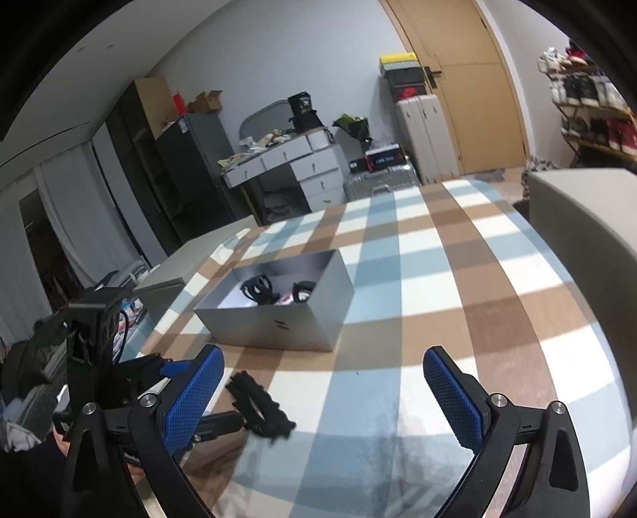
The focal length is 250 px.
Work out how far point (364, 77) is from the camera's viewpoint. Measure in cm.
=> 153.4 cm.
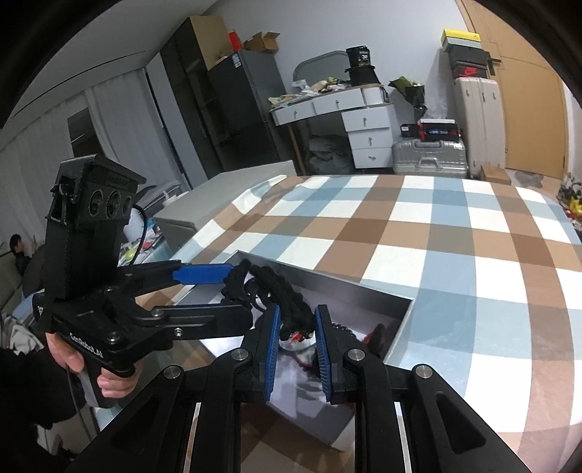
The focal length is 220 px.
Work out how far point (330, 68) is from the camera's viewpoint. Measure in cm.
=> 145.6 cm.
